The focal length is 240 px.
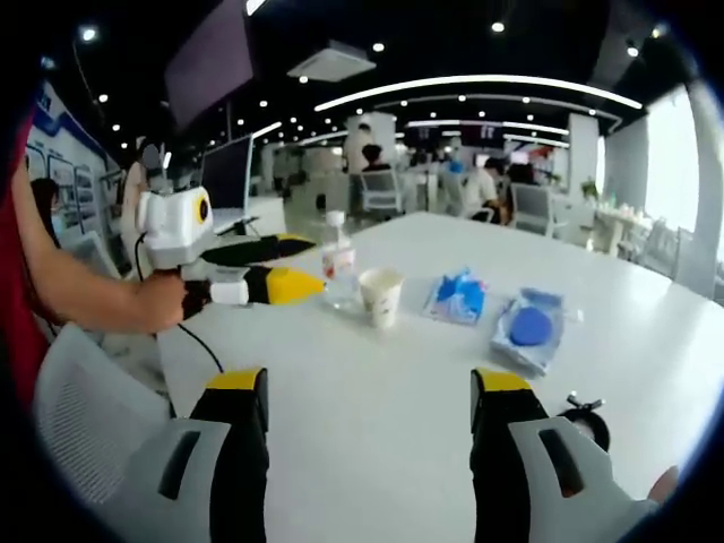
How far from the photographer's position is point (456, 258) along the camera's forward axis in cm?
64.3

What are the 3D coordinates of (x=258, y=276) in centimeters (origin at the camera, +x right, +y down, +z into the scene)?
(-9.2, 0.9, 18.8)

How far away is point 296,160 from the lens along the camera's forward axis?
16.922 feet

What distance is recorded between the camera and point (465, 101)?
4.244 m

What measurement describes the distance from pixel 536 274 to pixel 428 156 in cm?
317.9

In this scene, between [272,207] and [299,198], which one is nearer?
[272,207]

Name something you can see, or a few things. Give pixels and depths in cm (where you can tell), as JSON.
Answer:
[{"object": "crumpled blue packet", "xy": [457, 296], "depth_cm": 38.0}, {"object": "blue disc", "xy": [524, 328], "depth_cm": 33.4}, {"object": "water bottle", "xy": [335, 272]}, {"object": "white table", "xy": [372, 386], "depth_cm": 28.3}, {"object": "paper cup", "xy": [379, 298], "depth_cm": 36.2}]

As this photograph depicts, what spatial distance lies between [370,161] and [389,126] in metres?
3.646

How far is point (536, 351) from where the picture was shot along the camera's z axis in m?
0.293

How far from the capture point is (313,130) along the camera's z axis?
4998 mm

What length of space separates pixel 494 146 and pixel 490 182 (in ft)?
2.918

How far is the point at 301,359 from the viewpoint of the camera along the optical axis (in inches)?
12.97

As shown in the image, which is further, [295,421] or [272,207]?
[272,207]

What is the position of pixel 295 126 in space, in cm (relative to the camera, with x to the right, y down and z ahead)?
(-168.3, -331.6, 480.6)

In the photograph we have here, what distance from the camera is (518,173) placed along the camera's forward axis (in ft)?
6.296

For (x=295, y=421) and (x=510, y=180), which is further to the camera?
(x=510, y=180)

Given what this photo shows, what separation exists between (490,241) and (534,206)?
5.171 ft

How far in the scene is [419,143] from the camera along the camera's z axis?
3126mm
